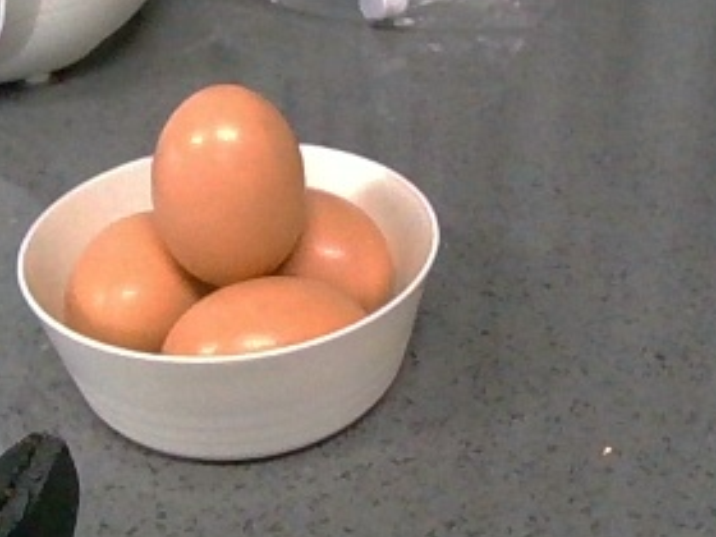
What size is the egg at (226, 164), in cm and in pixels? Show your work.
Actual size ≈ 5.4 cm
Opposite edges: (222, 85), (233, 281)
Size in pixels = √((233 - 222)² + (281 - 85)²) = 196 px
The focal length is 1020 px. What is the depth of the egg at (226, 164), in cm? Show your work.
Distance from the camera = focal length × actual size / size in pixels = 1020 × 5.4 / 196 = 28.1 cm
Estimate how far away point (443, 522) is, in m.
0.26
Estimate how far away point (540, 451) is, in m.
0.28
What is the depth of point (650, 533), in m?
0.25
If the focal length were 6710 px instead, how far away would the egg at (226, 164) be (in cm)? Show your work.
Distance from the camera = focal length × actual size / size in pixels = 6710 × 5.4 / 196 = 184.9 cm
